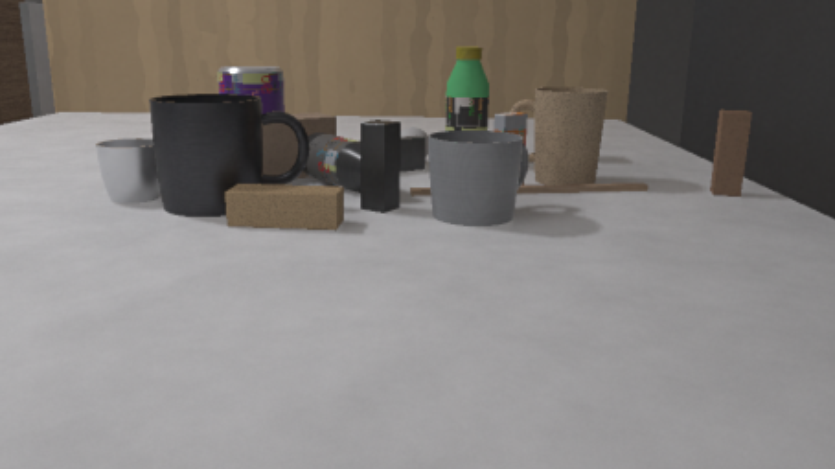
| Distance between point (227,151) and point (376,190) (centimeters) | 12.8 cm |
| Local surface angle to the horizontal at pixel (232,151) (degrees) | 88 deg |
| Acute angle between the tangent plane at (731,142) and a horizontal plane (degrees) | 89 deg |
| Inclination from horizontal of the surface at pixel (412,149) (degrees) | 89 deg |
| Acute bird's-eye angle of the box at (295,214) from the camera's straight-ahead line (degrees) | 86 deg |
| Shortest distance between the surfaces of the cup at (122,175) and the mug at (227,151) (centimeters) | 0.9 cm |
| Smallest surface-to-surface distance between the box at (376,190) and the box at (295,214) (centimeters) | 3.8 cm |
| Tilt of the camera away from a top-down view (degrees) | 74 deg |
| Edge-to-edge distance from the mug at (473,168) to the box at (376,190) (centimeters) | 2.8 cm |
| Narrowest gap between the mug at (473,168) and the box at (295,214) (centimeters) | 7.3 cm |
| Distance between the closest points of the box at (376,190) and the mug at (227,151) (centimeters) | 4.9 cm |
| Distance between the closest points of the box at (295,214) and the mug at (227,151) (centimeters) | 0.6 cm |
